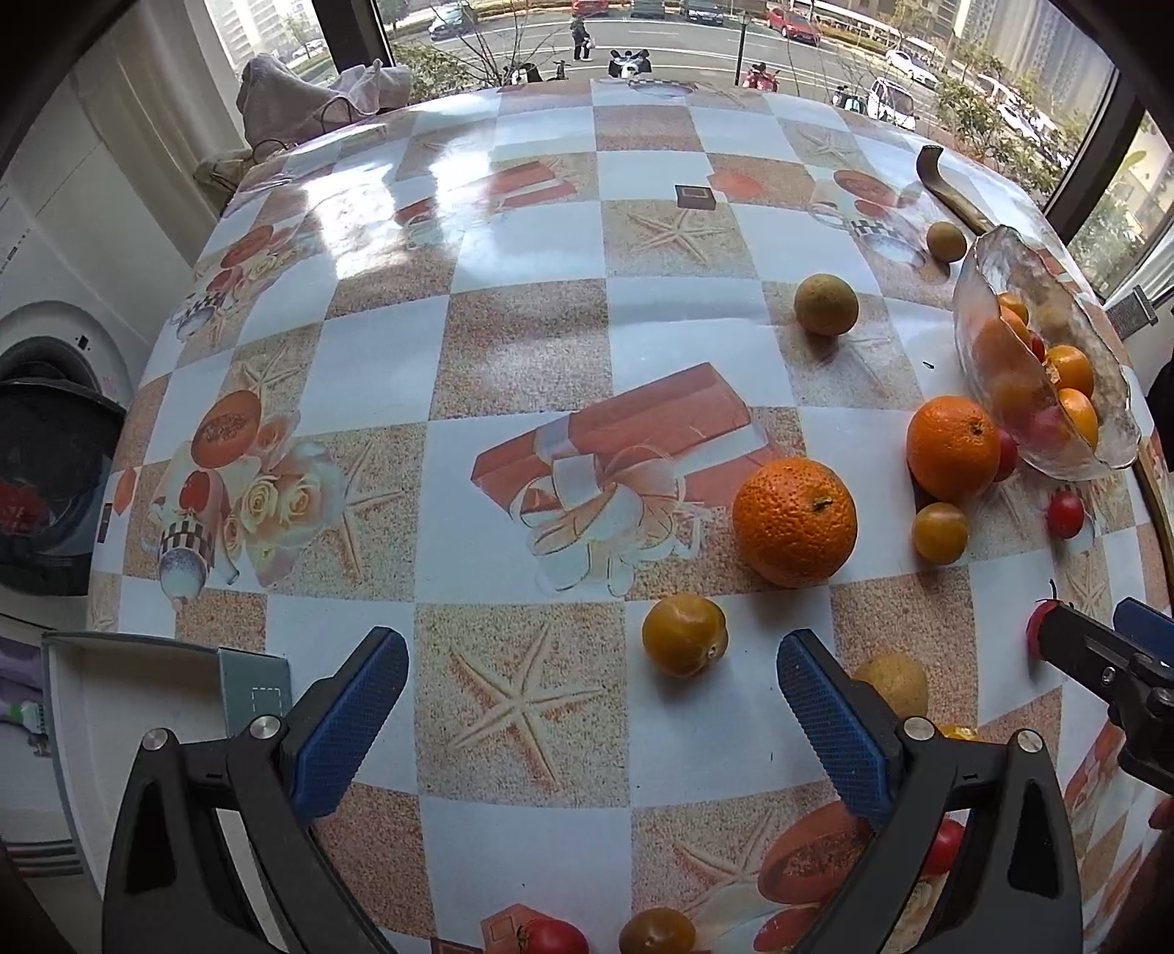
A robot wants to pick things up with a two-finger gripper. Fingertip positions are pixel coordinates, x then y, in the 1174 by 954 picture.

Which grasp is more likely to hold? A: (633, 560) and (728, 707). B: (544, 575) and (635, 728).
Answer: A

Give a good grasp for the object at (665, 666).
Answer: [[668, 559], [690, 709]]

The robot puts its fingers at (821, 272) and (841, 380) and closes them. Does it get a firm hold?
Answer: Yes

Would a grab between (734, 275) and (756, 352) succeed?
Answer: No

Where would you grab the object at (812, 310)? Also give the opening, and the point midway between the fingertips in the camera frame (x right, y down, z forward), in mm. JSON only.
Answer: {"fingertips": [[774, 324], [863, 313]], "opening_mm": 47, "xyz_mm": [93, -74, 155]}

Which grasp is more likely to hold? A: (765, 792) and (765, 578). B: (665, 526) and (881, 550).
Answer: B

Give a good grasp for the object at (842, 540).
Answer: [[727, 454], [835, 611]]

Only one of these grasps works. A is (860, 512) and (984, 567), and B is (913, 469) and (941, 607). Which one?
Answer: A

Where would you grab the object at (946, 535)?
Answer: [[884, 509], [968, 562]]

